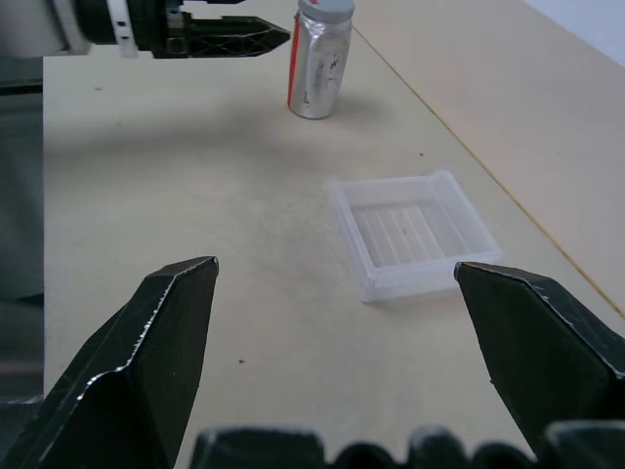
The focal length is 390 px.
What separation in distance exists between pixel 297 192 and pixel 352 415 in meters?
0.185

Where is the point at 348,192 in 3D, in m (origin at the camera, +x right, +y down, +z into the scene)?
(0.035, -0.036, 0.338)

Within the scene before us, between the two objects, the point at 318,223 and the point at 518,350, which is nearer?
the point at 518,350

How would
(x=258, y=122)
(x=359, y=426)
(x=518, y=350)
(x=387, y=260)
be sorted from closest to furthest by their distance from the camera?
(x=518, y=350)
(x=359, y=426)
(x=387, y=260)
(x=258, y=122)

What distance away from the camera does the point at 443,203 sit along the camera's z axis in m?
0.345

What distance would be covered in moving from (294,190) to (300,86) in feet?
0.372

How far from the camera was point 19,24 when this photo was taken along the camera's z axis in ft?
0.834

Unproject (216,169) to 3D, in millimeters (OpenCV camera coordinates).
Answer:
(-81, -58, 345)

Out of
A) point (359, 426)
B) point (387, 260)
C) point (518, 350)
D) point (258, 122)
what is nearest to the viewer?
point (518, 350)

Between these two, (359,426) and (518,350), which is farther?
(359,426)

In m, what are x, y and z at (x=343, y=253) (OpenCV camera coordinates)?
(0.028, 0.015, 0.305)

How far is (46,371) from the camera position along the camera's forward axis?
22.4 cm

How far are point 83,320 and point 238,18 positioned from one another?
0.859 ft

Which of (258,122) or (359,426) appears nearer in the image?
(359,426)

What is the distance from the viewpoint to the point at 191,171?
1.115 ft

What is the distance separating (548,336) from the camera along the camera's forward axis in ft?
0.224

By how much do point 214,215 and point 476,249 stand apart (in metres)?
0.214

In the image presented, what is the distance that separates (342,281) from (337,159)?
0.138 meters

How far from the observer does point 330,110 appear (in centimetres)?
41.1

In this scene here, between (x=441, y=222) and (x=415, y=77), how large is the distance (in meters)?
0.255

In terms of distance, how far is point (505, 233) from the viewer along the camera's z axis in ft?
1.119

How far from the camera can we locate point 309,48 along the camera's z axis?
349mm

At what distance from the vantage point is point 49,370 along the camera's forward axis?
0.225 m
